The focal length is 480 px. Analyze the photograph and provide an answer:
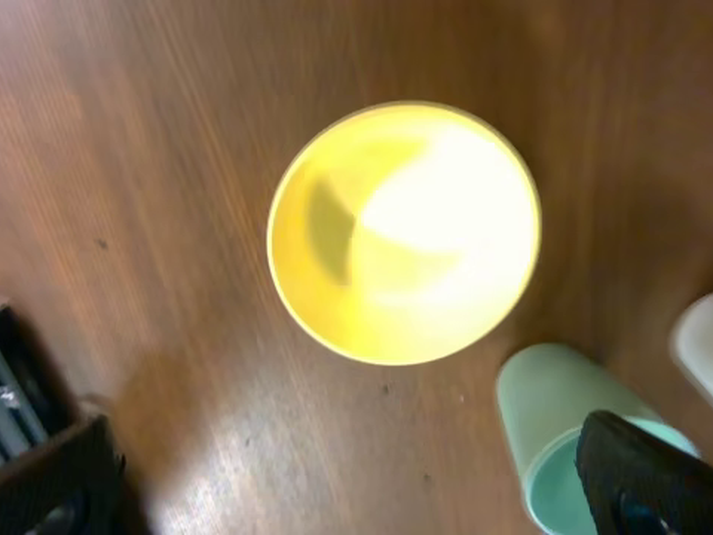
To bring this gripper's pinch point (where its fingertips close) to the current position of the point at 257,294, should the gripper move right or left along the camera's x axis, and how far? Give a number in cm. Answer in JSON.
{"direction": "left", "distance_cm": 5.4}

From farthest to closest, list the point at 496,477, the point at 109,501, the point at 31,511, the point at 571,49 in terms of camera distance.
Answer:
the point at 496,477 > the point at 571,49 > the point at 109,501 > the point at 31,511

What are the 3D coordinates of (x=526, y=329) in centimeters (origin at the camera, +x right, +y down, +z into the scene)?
(10.1, 3.6, 28.5)

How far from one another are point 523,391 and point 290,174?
166 millimetres

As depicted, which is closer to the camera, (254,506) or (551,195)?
(551,195)

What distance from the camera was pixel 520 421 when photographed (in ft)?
0.80

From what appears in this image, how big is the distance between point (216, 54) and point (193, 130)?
0.124 ft

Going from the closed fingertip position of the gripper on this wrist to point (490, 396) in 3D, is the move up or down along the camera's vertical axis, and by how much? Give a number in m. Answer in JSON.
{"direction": "down", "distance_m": 0.046}

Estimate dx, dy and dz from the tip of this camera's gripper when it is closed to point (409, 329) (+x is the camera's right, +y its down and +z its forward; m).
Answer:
(0.029, -0.001, 0.162)

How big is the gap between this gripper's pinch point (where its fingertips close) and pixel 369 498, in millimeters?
266

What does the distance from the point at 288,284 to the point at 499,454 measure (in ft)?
0.64

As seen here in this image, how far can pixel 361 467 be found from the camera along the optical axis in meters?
0.32

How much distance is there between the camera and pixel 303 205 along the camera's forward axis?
24.8cm

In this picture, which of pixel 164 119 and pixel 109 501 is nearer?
pixel 109 501

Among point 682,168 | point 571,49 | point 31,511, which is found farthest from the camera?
point 682,168

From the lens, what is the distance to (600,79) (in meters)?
0.24

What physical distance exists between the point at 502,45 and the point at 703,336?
0.19 m

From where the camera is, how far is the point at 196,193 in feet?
0.82

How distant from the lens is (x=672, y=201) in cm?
26.0

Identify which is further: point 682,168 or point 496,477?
point 496,477

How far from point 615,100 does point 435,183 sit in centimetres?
9.8

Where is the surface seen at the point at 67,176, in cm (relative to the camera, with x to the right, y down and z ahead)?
(-14.9, -4.7, 24.6)

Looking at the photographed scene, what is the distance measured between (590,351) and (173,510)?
29.5 centimetres

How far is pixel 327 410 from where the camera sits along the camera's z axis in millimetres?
302

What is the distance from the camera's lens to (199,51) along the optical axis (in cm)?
22.7

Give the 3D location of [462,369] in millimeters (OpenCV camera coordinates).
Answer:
(65, 62, 294)

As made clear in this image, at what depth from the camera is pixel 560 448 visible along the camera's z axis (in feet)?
0.72
